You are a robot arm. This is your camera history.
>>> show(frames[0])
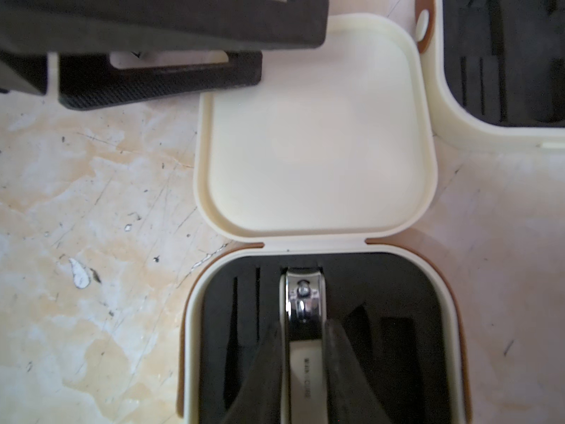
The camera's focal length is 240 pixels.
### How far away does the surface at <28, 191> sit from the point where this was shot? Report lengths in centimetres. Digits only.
14.3

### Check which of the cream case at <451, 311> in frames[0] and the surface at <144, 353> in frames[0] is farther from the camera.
surface at <144, 353> in frames[0]

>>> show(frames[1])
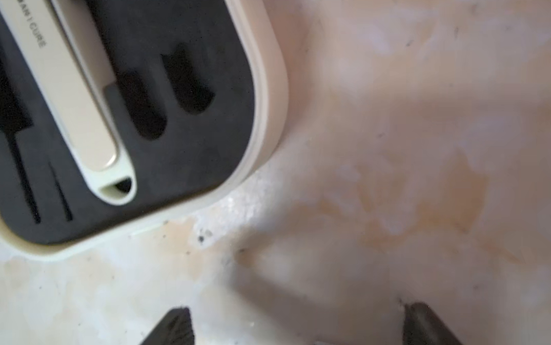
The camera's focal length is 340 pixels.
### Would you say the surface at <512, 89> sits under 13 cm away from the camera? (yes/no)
Yes.

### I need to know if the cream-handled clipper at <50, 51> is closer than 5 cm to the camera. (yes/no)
No.

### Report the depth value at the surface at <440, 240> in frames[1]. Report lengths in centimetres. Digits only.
9.4

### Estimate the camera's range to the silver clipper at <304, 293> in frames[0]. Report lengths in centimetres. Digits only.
9.5

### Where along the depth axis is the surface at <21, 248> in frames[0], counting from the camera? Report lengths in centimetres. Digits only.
13.9

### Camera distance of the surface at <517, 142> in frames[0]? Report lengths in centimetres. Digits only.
9.9

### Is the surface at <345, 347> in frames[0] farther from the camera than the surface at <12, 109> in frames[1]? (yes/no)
No.

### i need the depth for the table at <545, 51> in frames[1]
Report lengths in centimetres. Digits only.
7.7

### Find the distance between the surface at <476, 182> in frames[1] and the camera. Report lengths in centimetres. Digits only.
8.8

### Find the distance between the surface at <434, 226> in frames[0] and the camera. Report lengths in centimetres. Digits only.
10.8

